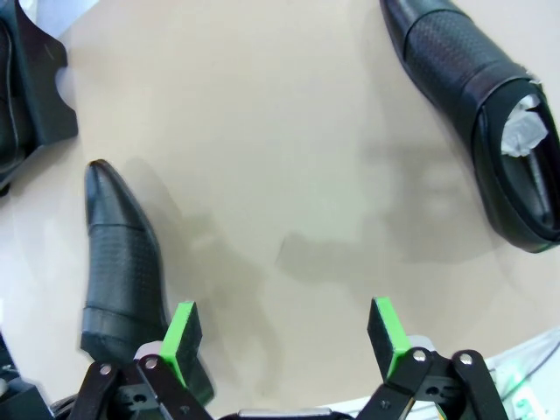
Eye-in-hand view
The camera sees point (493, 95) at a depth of 16.3 centimetres.
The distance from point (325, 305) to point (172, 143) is 22.7 centimetres.
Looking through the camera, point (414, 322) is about 27.5 centimetres away.
